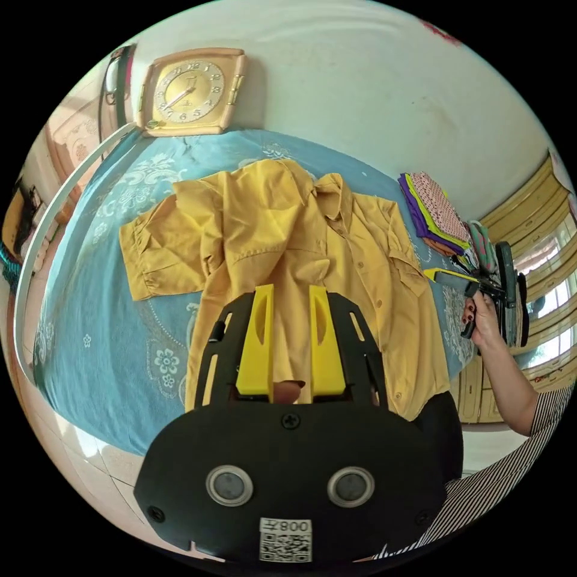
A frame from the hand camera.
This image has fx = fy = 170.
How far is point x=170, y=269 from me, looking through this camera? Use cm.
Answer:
Estimated at 22.6 cm.
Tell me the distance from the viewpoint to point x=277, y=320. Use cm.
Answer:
It's roughly 25.2 cm from the lens.
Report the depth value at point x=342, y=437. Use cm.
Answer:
4.1 cm or so.
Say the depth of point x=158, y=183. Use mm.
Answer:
That's 278 mm.
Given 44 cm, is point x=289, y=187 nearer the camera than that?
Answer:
yep
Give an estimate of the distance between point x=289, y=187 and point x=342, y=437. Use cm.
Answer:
roughly 39.9 cm
